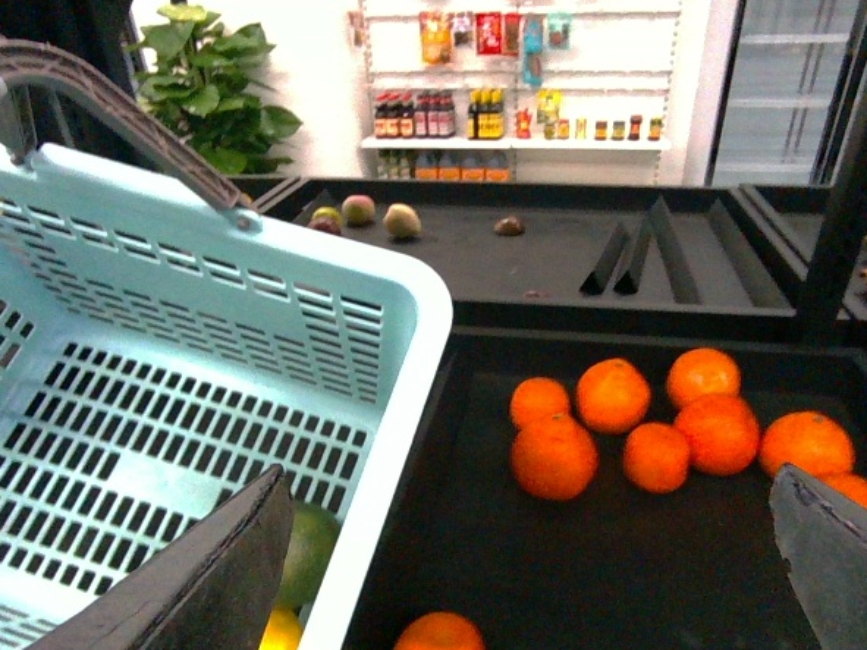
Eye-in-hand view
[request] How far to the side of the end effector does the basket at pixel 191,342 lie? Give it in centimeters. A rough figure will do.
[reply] 23 to the left
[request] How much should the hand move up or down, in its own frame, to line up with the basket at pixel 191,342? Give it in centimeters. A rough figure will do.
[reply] 15 down
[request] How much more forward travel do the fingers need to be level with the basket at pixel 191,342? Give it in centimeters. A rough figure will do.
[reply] 32
